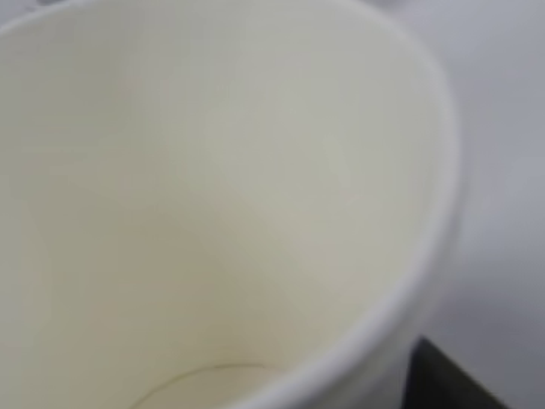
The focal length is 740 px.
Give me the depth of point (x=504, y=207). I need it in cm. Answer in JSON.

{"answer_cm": 20.6}

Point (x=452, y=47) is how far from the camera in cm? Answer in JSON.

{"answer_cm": 27.2}

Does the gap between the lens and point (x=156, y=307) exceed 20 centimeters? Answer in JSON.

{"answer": false}

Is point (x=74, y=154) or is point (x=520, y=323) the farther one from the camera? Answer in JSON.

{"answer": "point (x=520, y=323)"}

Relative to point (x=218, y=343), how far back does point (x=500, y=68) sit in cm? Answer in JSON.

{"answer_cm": 9.7}

